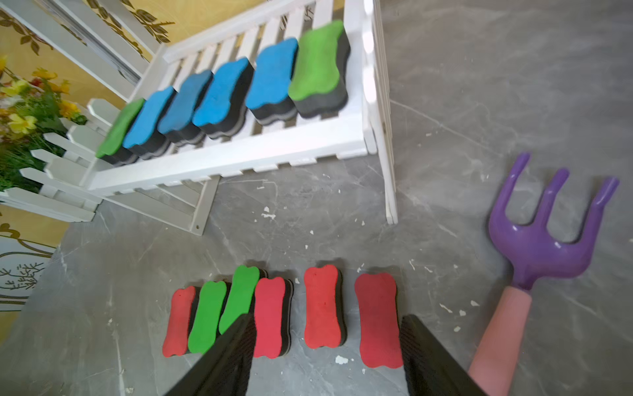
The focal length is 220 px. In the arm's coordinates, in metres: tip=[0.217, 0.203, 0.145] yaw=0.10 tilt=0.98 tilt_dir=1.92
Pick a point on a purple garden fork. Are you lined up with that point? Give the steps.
Purple garden fork: pixel (539, 256)
Spot straight below the gripper: (372, 325)
Offset right in the picture ~ 0.143 m
Offset up in the picture ~ 0.049 m
Picture right, in the arm's axes = (cos(yaw), sin(yaw)) = (cos(0.10), sin(0.10)) = (0.995, 0.100)
Picture up, in the arm's axes = (-sin(yaw), cos(yaw)) = (-0.100, 0.995)
Move = offset right * picture right + offset up * picture up = 0.143 * (0.995, 0.100) + 0.049 * (-0.100, 0.995) = (0.137, 0.063) m
New position = tip + move = (0.217, 0.203) + (0.137, 0.063) = (0.354, 0.266) m
Distance to move = sqrt(0.137**2 + 0.063**2) = 0.151 m
Lined up (within 0.02 m)? 0.151 >= 0.02, so no
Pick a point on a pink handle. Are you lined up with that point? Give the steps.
Pink handle: pixel (493, 365)
Spot straight below the gripper: (372, 325)
Offset right in the picture ~ 0.086 m
Offset up in the picture ~ -0.024 m
Picture right, in the arm's axes = (cos(yaw), sin(yaw)) = (cos(0.10), sin(0.10)) = (0.995, 0.100)
Picture up, in the arm's axes = (-sin(yaw), cos(yaw)) = (-0.100, 0.995)
Move = offset right * picture right + offset up * picture up = 0.086 * (0.995, 0.100) + (-0.024) * (-0.100, 0.995) = (0.088, -0.015) m
New position = tip + move = (0.217, 0.203) + (0.088, -0.015) = (0.305, 0.188) m
Distance to move = sqrt(0.088**2 + (-0.015)**2) = 0.089 m
Lined up (within 0.02 m)? 0.089 >= 0.02, so no
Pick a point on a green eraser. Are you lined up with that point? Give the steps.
Green eraser: pixel (317, 91)
Spot straight below the gripper: (372, 325)
Offset right in the picture ~ -0.002 m
Offset up in the picture ~ 0.130 m
Picture right, in the arm's axes = (cos(yaw), sin(yaw)) = (cos(0.10), sin(0.10)) = (0.995, 0.100)
Picture up, in the arm's axes = (-sin(yaw), cos(yaw)) = (-0.100, 0.995)
Move = offset right * picture right + offset up * picture up = -0.002 * (0.995, 0.100) + 0.130 * (-0.100, 0.995) = (-0.015, 0.129) m
New position = tip + move = (0.217, 0.203) + (-0.015, 0.129) = (0.202, 0.332) m
Distance to move = sqrt((-0.015)**2 + 0.129**2) = 0.130 m
Lined up (within 0.02 m)? 0.130 >= 0.02, so no
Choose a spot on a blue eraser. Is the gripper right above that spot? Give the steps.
Blue eraser: pixel (269, 102)
Spot straight below the gripper: (372, 325)
Offset right in the picture ~ -0.042 m
Offset up in the picture ~ 0.137 m
Picture right, in the arm's axes = (cos(yaw), sin(yaw)) = (cos(0.10), sin(0.10)) = (0.995, 0.100)
Picture up, in the arm's axes = (-sin(yaw), cos(yaw)) = (-0.100, 0.995)
Move = offset right * picture right + offset up * picture up = -0.042 * (0.995, 0.100) + 0.137 * (-0.100, 0.995) = (-0.055, 0.132) m
New position = tip + move = (0.217, 0.203) + (-0.055, 0.132) = (0.162, 0.335) m
Distance to move = sqrt((-0.055)**2 + 0.132**2) = 0.143 m
Lined up (within 0.02 m)? 0.143 >= 0.02, so no
